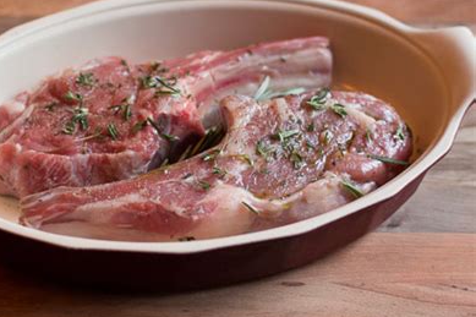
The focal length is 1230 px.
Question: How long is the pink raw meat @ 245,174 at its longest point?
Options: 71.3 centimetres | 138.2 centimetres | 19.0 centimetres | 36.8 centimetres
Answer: 19.0 centimetres

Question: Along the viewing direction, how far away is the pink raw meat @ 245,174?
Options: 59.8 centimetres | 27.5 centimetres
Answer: 59.8 centimetres

